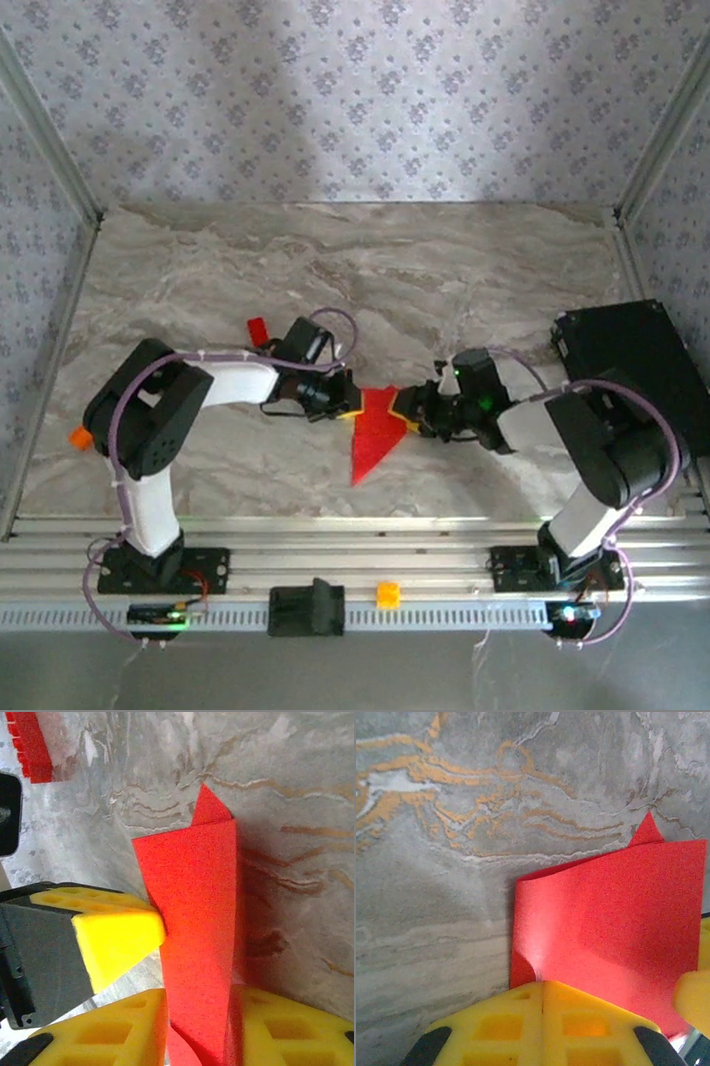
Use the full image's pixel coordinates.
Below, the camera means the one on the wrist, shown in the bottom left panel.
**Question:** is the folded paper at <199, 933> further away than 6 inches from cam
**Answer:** No

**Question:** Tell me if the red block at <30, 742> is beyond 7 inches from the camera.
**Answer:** Yes

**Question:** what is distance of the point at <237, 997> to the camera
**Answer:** 3.2 inches

